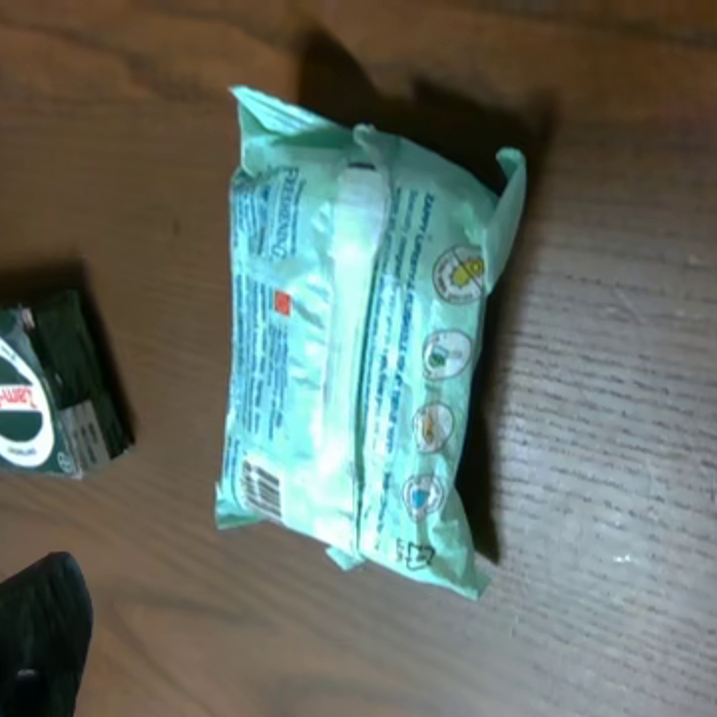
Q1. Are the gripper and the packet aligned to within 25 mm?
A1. Yes

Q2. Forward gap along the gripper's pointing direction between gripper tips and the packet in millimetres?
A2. 58 mm

